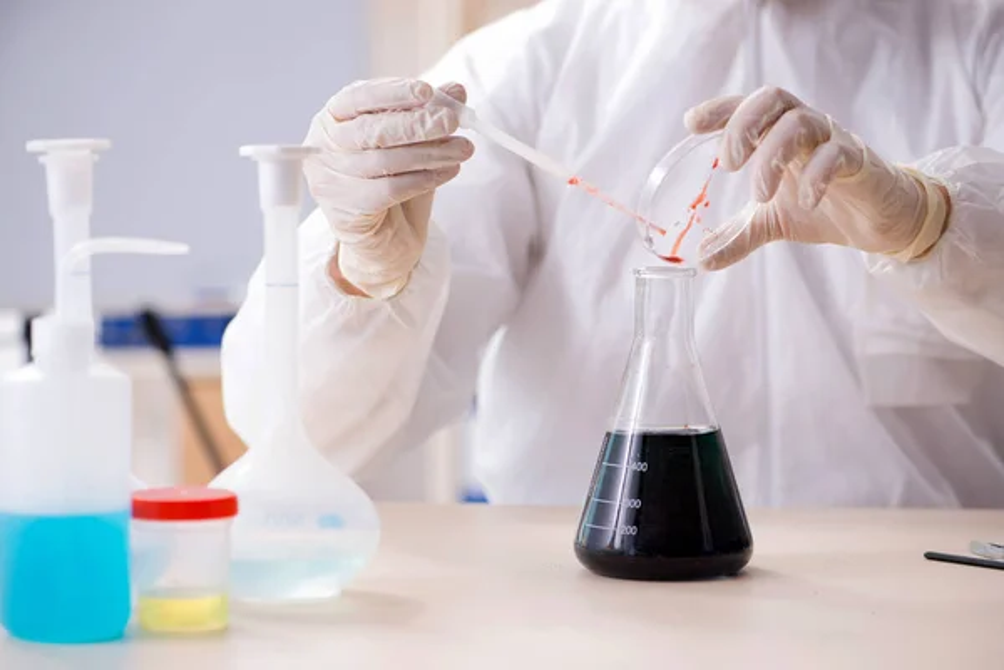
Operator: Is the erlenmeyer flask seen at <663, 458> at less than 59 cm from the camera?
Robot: No.
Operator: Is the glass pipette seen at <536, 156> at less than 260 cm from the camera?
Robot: Yes.
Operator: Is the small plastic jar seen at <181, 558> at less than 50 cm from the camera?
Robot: No.
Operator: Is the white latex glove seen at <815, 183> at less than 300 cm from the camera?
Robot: Yes.
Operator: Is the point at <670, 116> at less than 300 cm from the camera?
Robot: Yes.
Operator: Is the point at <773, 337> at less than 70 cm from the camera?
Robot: No.
